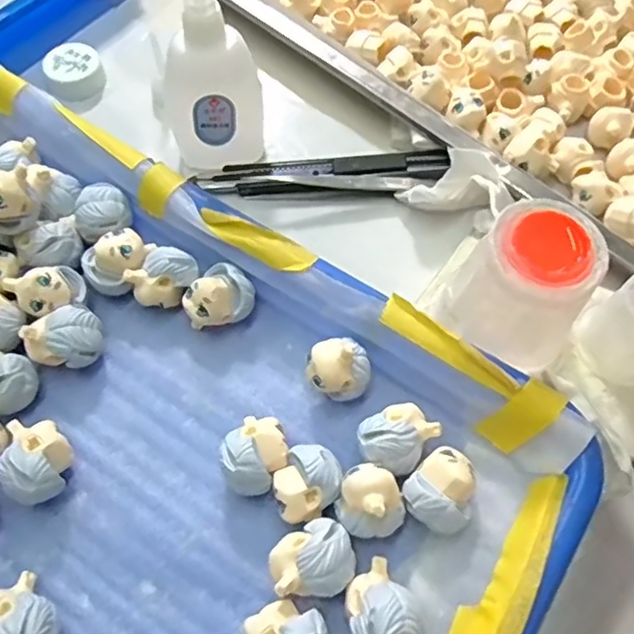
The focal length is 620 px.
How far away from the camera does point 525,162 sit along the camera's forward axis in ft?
0.941

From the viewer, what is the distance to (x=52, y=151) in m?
0.286

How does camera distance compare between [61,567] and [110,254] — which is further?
[110,254]

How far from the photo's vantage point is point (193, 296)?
247 mm

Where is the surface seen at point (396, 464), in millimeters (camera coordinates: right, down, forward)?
(28, 53, 220)

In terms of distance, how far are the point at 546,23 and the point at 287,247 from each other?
204 millimetres

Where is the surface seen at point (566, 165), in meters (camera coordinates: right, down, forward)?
(0.120, -0.073, 0.296)

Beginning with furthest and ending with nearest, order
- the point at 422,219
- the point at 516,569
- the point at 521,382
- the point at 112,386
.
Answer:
the point at 422,219 → the point at 112,386 → the point at 521,382 → the point at 516,569

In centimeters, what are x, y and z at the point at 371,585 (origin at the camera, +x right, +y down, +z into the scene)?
(1.8, 8.7, 20.0)

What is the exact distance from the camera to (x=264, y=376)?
9.93 inches

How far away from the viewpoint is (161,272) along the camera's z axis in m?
0.250

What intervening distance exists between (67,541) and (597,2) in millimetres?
367

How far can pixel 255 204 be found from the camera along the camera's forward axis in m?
0.292

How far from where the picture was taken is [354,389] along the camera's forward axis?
236mm

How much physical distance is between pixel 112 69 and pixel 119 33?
27 millimetres

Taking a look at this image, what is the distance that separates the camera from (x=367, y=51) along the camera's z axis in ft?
1.057

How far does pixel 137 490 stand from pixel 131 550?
21 mm

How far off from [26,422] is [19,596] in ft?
0.213

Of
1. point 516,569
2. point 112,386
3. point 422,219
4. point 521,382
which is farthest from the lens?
point 422,219

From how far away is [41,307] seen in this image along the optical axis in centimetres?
24.1

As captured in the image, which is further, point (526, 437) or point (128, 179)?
point (128, 179)

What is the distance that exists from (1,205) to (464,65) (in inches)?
9.17

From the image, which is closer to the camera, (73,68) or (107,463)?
(107,463)
